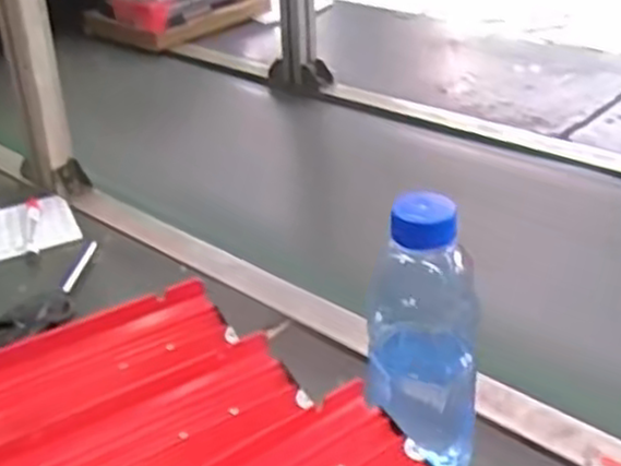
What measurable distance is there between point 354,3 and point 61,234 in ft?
3.060

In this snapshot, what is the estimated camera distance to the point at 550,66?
124.4 centimetres

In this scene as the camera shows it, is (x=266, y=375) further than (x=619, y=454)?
No

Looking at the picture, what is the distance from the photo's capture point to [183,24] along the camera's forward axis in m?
1.414

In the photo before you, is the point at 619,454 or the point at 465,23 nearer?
the point at 619,454

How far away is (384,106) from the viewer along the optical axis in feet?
3.743

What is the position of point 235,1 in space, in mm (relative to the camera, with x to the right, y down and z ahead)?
(-135, -415, 1484)

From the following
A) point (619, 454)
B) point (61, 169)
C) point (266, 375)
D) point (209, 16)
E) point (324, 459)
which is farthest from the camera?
point (209, 16)

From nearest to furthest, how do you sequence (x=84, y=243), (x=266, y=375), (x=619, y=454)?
1. (x=266, y=375)
2. (x=619, y=454)
3. (x=84, y=243)

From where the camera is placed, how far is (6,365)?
0.482m

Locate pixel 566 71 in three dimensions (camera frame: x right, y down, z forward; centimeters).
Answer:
(37.6, -23.7, 122.0)

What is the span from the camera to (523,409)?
638mm

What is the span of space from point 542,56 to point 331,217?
0.518m

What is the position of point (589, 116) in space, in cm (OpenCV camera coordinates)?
(36.1, -15.1, 107.8)

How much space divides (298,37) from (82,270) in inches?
20.51

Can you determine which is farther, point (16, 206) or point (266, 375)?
point (16, 206)

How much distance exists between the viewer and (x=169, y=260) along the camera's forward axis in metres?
0.854

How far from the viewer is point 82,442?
440 mm

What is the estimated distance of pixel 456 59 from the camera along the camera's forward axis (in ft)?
4.216

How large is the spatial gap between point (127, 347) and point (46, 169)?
0.494 m

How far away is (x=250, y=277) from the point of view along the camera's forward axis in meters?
0.802

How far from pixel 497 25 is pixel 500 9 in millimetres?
99

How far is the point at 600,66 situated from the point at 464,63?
0.197 m
